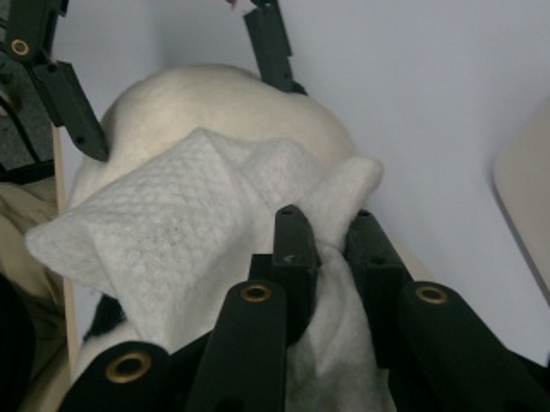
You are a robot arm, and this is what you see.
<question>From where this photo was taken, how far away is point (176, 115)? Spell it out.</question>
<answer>one hundred sixty-two millimetres</answer>
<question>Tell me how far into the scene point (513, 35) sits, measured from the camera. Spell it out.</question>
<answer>three hundred sixteen millimetres</answer>
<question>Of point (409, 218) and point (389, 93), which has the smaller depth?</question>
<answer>point (409, 218)</answer>
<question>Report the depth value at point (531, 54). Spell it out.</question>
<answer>three hundred seven millimetres</answer>
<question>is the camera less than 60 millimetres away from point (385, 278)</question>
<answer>no</answer>
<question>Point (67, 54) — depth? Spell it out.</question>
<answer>three hundred nine millimetres</answer>
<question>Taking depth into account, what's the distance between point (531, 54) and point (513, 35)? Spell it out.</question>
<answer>twenty-four millimetres</answer>
